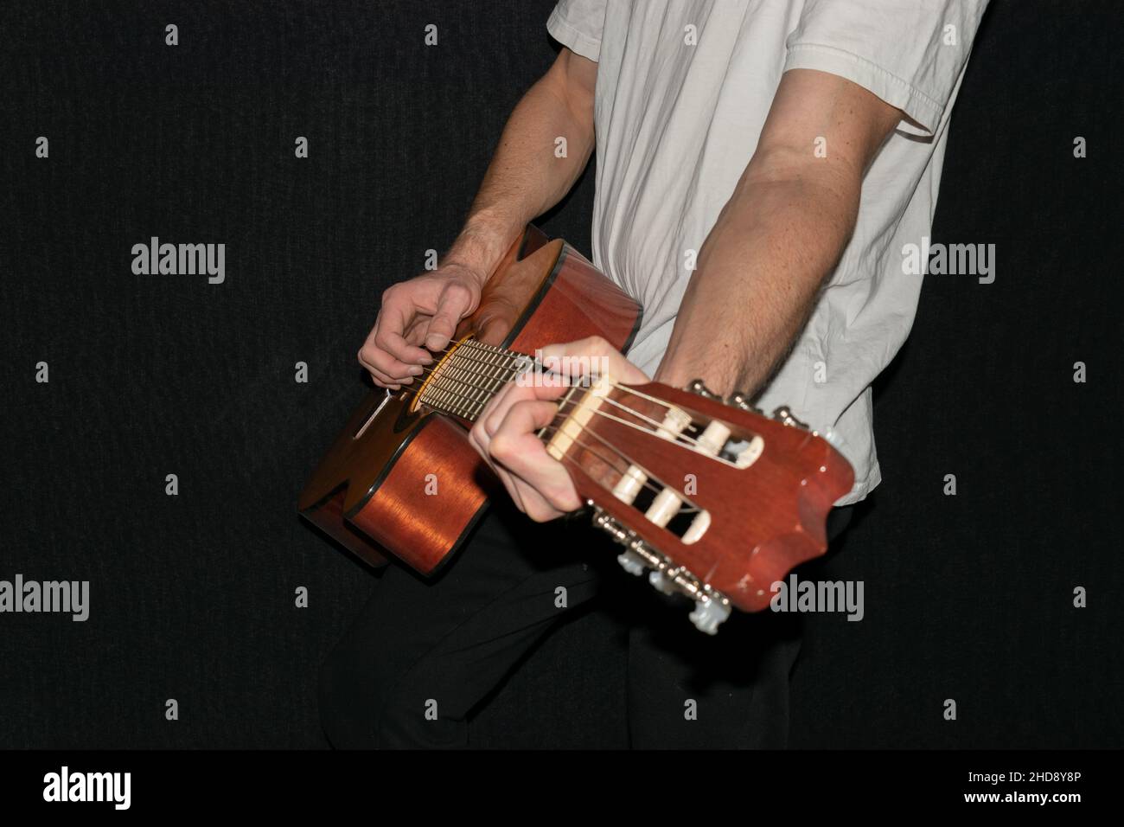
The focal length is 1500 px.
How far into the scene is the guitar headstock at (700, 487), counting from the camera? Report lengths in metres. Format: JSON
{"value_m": 0.811}
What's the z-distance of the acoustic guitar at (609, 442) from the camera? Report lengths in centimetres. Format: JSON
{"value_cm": 85.7}
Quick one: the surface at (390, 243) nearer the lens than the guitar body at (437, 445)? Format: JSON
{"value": false}
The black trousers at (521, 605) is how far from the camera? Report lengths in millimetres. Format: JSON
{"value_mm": 1275}
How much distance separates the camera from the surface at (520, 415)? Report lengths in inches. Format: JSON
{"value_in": 34.3}
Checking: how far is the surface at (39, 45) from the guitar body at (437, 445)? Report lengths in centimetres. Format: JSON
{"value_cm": 63.6}
